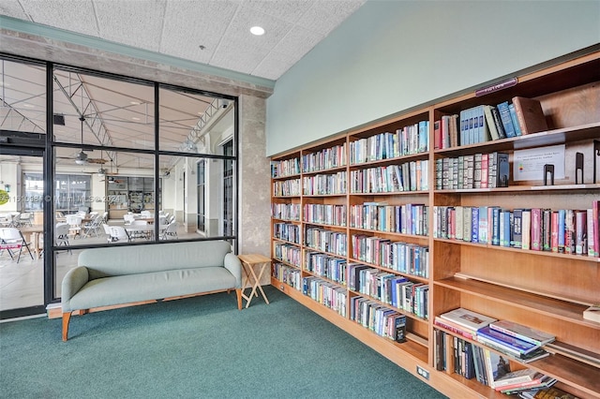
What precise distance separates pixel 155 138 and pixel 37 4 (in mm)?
1827

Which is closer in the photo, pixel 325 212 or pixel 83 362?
pixel 83 362

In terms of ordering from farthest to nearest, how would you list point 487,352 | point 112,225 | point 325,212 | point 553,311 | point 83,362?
point 112,225 > point 325,212 > point 83,362 > point 487,352 > point 553,311

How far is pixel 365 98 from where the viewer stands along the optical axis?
109 inches

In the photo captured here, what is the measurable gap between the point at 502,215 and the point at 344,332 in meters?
2.07

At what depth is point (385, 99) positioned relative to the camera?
2.53 meters

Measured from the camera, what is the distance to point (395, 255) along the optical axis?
2693 mm

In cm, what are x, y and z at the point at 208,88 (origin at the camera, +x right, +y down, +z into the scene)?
(-144, -175, 444)

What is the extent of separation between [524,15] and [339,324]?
10.3ft

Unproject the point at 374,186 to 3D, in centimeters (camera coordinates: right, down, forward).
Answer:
(77, -13, 291)

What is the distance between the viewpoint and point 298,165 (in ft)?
13.9

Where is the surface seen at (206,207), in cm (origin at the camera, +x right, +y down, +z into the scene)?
(-172, 15, 518)

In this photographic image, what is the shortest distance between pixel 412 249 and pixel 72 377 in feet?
10.2

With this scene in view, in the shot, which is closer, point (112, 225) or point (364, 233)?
point (364, 233)

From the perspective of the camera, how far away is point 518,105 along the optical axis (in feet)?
5.81

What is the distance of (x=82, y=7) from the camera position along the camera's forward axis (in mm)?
2814

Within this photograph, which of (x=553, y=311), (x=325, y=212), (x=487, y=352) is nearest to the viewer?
(x=553, y=311)

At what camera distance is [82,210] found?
409 centimetres

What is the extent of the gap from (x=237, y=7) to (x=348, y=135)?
5.61 feet

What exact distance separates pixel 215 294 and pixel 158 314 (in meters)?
0.88

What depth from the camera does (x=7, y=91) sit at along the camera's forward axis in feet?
11.6

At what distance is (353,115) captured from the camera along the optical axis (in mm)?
2902

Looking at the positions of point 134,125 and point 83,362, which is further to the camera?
point 134,125
